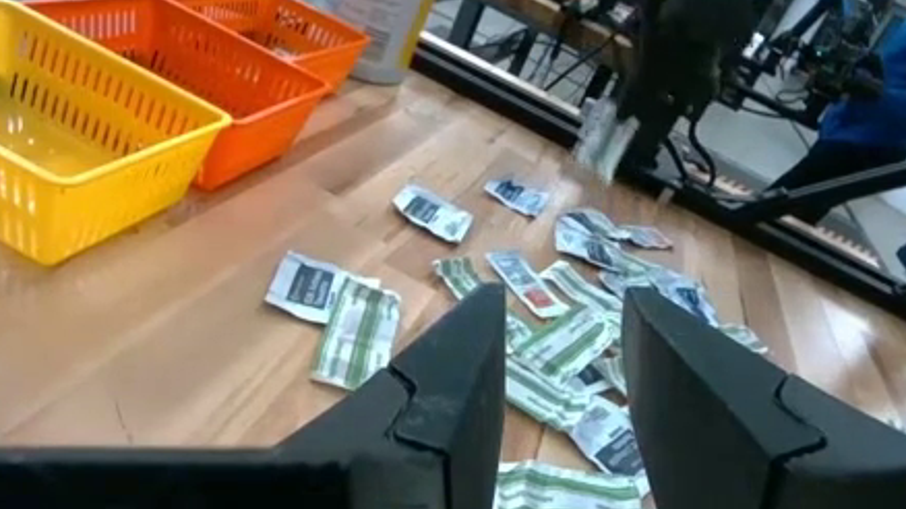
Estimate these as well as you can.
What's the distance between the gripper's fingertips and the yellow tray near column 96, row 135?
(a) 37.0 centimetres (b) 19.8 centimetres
(a)
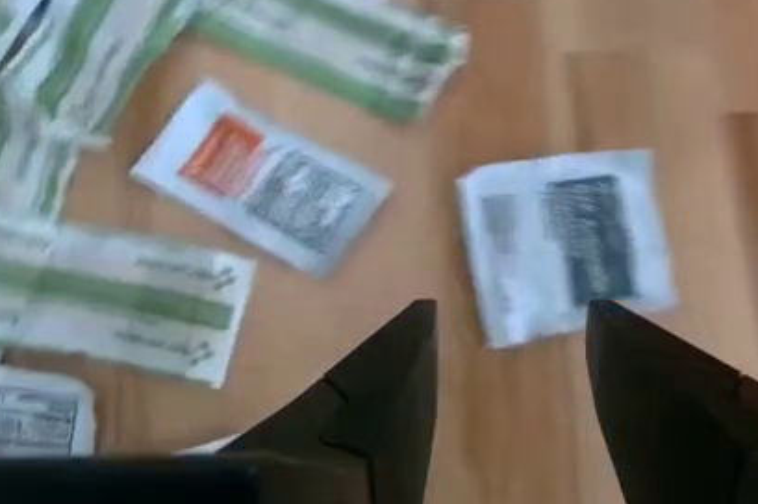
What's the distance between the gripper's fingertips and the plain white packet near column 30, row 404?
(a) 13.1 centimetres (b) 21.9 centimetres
(a)
